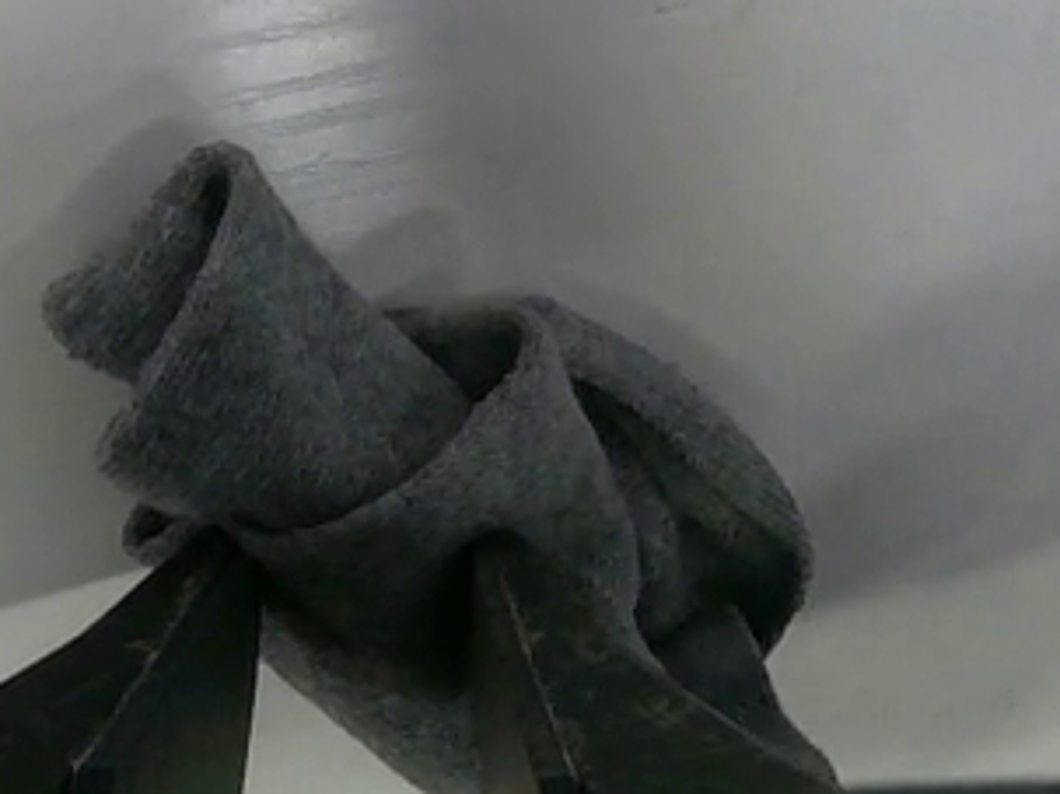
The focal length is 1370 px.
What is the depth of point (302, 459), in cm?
13.1
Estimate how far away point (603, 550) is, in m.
0.152
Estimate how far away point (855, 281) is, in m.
0.169
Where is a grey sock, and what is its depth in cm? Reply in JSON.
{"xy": [351, 438], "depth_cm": 13.3}
